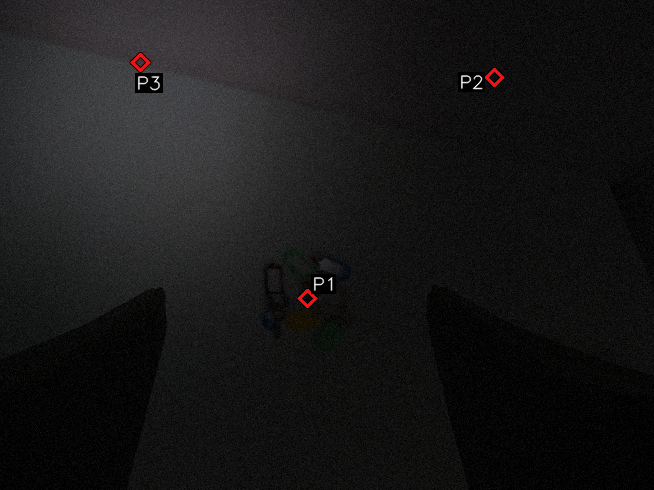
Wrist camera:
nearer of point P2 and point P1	point P1
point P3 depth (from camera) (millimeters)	611
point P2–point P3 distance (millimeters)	524
